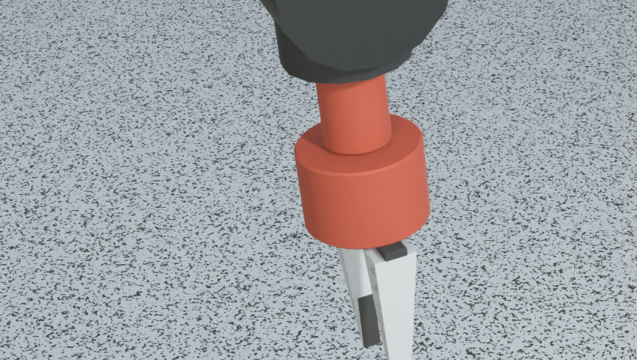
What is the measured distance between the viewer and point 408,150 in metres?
0.99

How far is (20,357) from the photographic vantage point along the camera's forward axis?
98.83 inches

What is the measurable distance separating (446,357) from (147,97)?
3.622 feet

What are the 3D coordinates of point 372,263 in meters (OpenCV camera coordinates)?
(0.035, 0.054, 1.022)

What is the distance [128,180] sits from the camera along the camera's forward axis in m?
3.02

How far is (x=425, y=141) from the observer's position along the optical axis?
315.2 cm

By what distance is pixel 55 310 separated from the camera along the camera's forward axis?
2628 mm

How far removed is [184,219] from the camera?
9.474 ft

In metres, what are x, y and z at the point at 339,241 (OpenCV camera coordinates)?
(0.014, 0.039, 1.005)

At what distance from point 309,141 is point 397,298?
4.62 inches

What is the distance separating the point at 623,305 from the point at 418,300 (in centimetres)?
34.3

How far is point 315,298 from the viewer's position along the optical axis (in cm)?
265.5

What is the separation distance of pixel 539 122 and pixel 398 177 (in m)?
2.27

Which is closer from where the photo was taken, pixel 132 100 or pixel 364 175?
pixel 364 175

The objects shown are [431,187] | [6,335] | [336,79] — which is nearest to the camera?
[336,79]

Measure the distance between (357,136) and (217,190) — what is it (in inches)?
79.04

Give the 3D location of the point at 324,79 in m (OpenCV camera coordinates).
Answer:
(0.003, -0.060, 0.947)

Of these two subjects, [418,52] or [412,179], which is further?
[418,52]

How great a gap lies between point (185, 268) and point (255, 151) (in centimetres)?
44.7

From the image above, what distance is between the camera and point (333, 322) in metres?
2.59

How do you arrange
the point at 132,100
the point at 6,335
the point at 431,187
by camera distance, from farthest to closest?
the point at 132,100, the point at 431,187, the point at 6,335

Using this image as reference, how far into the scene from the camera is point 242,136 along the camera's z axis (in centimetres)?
317.4
